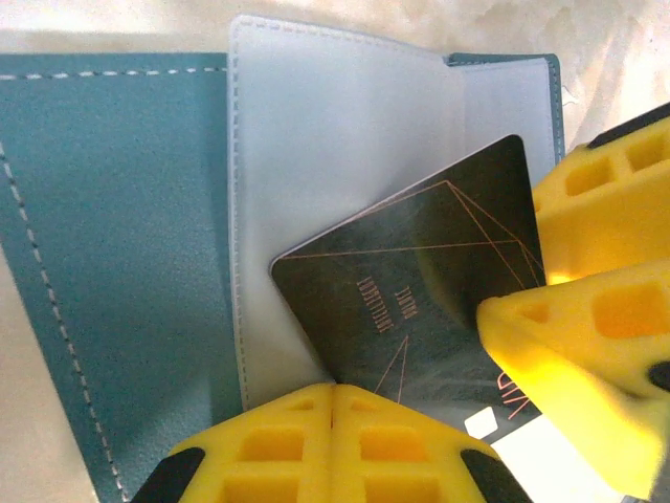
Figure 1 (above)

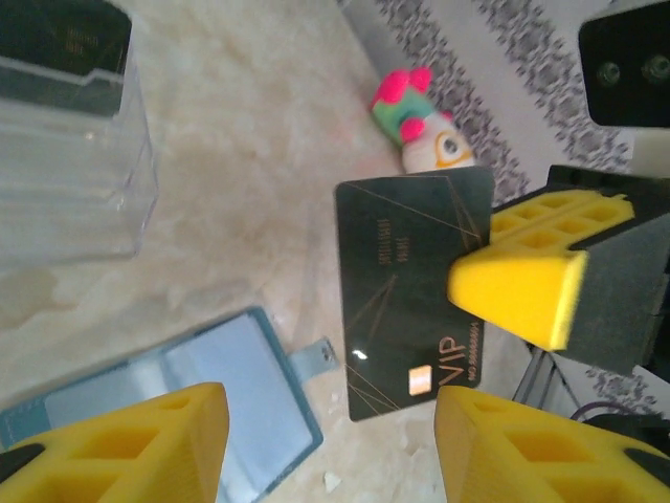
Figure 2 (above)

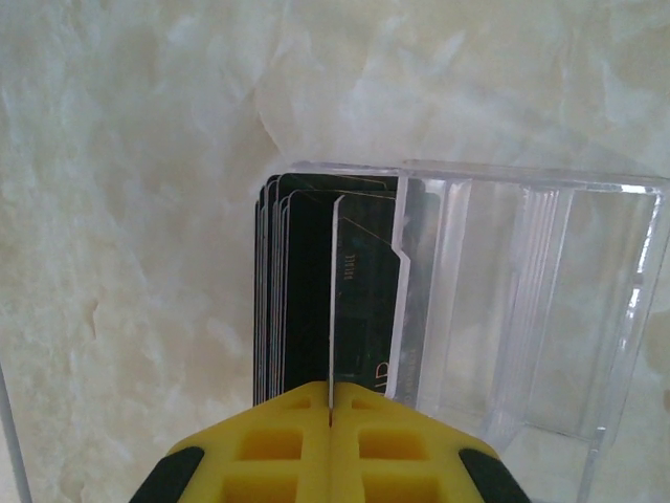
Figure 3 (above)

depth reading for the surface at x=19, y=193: 272mm.
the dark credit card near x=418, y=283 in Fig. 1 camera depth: 87mm.
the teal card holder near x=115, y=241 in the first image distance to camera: 70mm.
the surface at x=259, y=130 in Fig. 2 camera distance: 390mm.
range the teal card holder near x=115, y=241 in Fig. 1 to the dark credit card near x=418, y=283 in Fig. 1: 58mm.
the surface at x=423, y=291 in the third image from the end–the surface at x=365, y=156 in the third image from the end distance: 33mm.
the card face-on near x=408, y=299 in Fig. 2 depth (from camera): 136mm.
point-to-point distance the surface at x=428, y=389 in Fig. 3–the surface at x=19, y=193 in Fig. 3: 285mm.
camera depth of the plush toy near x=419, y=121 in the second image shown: 558mm.
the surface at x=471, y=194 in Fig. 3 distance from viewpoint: 165mm.
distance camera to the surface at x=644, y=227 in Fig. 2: 119mm.
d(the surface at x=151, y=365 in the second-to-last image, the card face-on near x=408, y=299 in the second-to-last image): 153mm.
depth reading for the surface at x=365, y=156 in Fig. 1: 93mm.
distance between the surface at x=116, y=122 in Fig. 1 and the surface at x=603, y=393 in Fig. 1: 89mm.
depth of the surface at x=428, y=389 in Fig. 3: 189mm.
